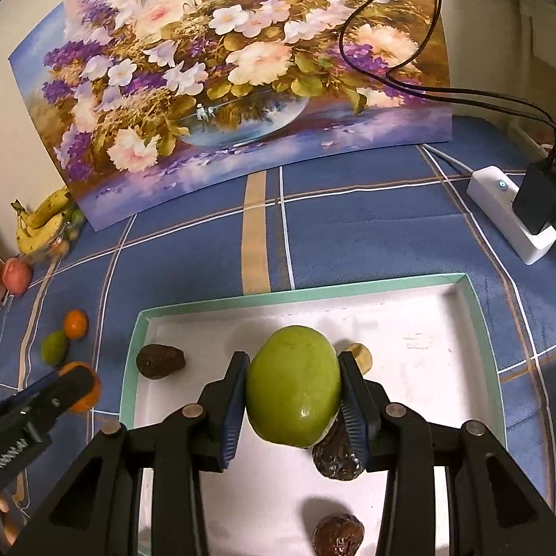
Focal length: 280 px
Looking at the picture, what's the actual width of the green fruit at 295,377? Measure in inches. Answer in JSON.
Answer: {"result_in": 1.4}
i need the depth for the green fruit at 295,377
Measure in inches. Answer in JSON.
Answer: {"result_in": 3.6}
